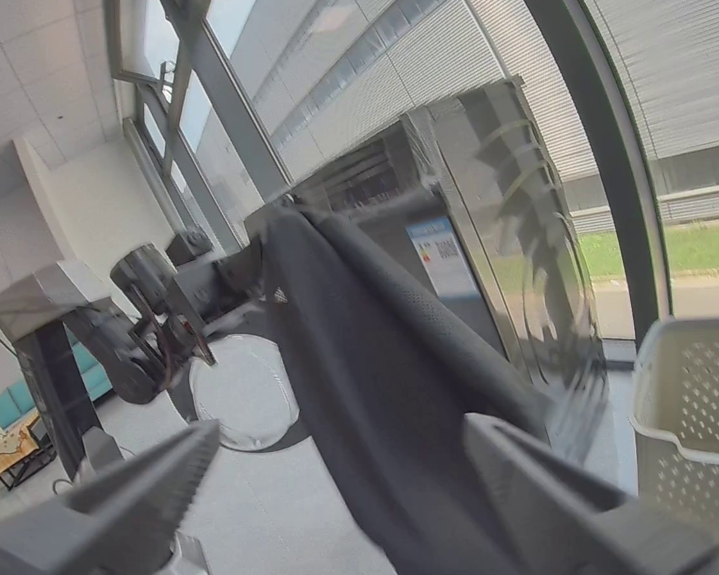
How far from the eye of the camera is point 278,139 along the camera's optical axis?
1519 mm

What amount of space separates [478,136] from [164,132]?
341.7 centimetres

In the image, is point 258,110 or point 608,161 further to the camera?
point 258,110

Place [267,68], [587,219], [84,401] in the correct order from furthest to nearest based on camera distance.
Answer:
[267,68]
[587,219]
[84,401]

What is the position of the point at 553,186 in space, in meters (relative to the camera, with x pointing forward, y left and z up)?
(0.563, -0.371, 0.183)

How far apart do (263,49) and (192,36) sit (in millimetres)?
599

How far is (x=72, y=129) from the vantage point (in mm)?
2923

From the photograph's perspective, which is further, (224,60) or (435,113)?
(224,60)

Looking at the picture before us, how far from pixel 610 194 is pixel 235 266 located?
672mm

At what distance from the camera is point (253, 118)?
1.544 metres

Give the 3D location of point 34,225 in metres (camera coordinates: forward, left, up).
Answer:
(3.221, 4.320, 0.696)

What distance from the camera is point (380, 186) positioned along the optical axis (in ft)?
1.295

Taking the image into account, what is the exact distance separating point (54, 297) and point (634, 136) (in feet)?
3.089

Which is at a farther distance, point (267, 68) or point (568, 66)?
point (267, 68)

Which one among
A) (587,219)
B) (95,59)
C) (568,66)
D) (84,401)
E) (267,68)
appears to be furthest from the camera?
(95,59)

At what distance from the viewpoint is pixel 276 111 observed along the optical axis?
4.618 feet

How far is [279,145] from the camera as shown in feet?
5.092

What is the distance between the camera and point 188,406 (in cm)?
78.8

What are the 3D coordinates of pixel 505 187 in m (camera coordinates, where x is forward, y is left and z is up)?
(0.445, -0.212, 0.140)

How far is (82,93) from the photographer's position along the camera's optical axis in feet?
8.102

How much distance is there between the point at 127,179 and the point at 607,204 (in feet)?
16.727

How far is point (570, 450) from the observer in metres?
0.585

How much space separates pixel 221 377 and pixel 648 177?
105.2 centimetres
